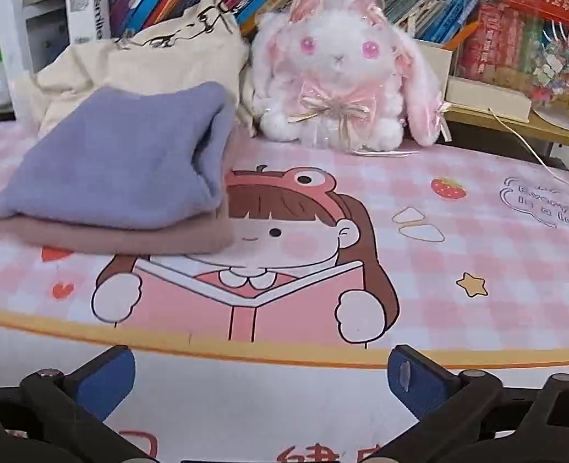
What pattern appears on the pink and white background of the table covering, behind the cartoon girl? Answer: Checkered
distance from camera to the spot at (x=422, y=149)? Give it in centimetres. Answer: 45.9
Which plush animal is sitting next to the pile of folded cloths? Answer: Rabbit
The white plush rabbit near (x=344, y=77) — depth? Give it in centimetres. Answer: 38.7
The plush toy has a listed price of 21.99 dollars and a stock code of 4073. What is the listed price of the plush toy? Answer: The listed price of the plush toy is 21.99 dollars.
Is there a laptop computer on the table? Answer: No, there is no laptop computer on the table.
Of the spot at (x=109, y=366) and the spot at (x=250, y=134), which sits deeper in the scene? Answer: spot at (x=250, y=134)
